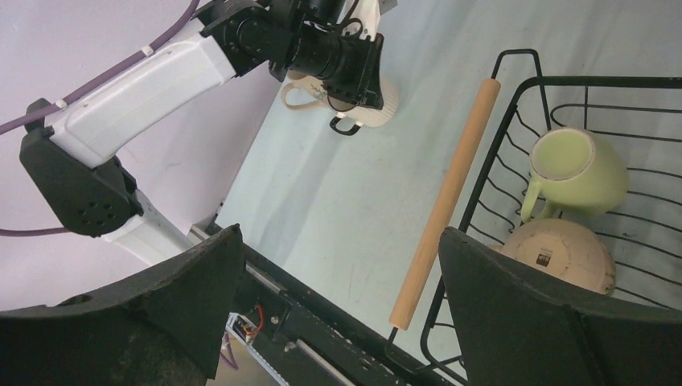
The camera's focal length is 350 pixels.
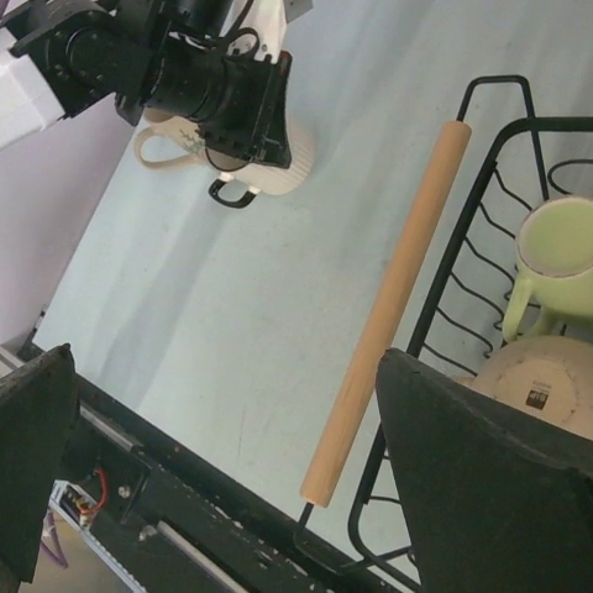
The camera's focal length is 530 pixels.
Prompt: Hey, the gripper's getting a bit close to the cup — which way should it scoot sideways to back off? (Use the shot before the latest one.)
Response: left

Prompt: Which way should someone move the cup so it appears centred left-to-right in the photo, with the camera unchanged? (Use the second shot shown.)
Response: left

